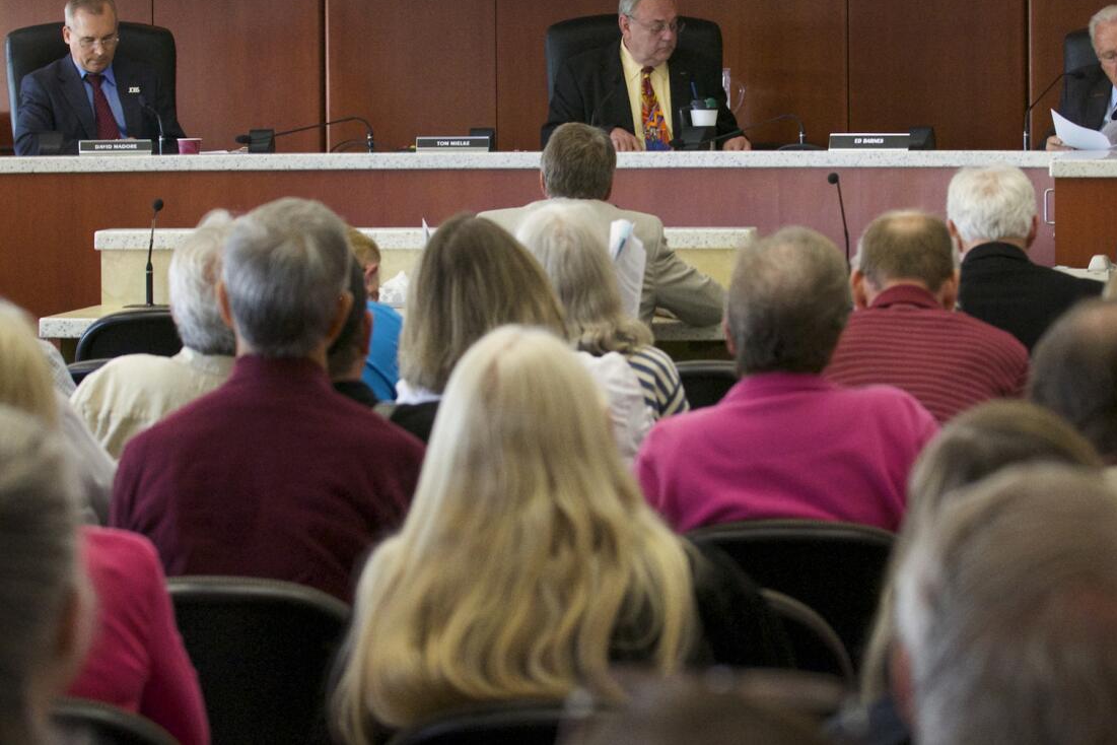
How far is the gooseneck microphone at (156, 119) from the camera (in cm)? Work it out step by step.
Opposite edges: (143, 95), (161, 154)
Physical span across the line of sight ≈ 26.0 cm
Span in pixels = √((161 − 143)² + (154 − 95)²) = 62 px
Focal length ≈ 3310 px
Distance from the camera = focal length × physical span ÷ span in pixels = 3310 × 26.0 ÷ 62 = 1388.1 cm
